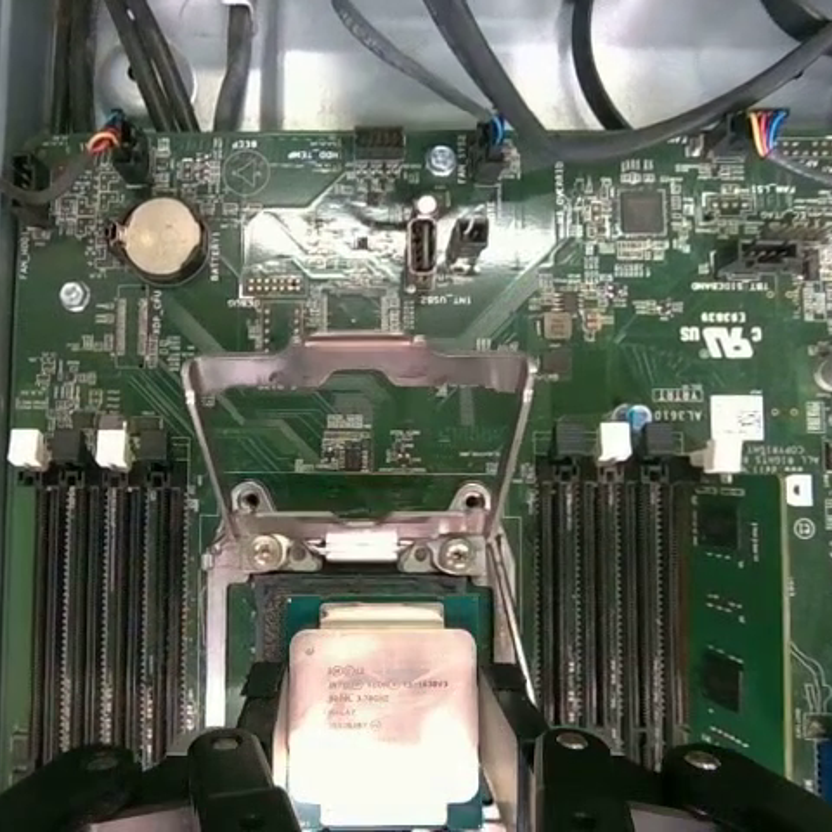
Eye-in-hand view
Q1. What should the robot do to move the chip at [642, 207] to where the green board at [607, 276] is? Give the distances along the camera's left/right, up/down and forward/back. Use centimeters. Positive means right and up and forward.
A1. [-0.9, -1.8, -0.1]

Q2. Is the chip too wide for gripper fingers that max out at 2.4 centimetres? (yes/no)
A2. No.

